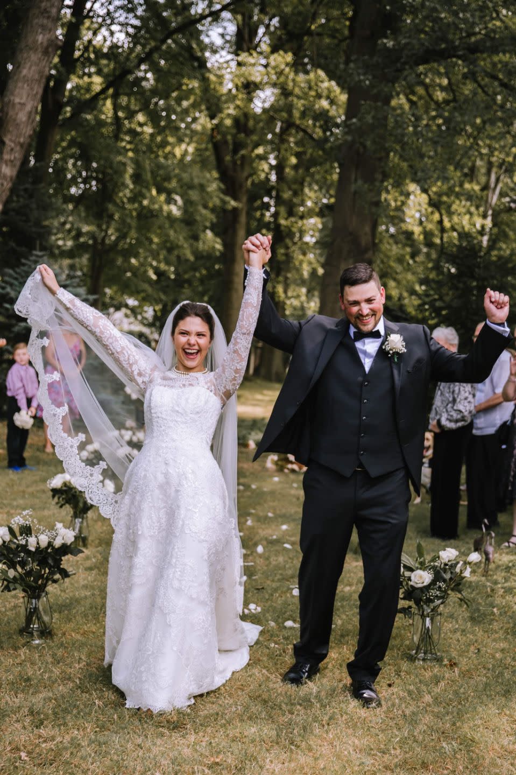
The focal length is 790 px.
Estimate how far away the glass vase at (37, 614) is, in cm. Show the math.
Edges: (43, 593), (41, 644)
Physical size ~ 35.5 cm
Size in pixels = sqrt((43 - 41)**2 + (644 - 593)**2) = 51 px
Depth = focal length * physical size / size in pixels = 790 * 35.5 / 51 = 549.9 cm
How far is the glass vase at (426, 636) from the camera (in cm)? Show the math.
Edges: (426, 613), (425, 661)
Physical size ~ 32.2 cm
Size in pixels = sqrt((426 - 425)**2 + (661 - 613)**2) = 48 px
Depth = focal length * physical size / size in pixels = 790 * 32.2 / 48 = 530.0 cm
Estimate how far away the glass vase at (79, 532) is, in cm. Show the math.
Edges: (81, 515), (83, 548)
Physical size ~ 32.7 cm
Size in pixels = sqrt((83 - 81)**2 + (548 - 515)**2) = 33 px
Depth = focal length * physical size / size in pixels = 790 * 32.7 / 33 = 782.8 cm
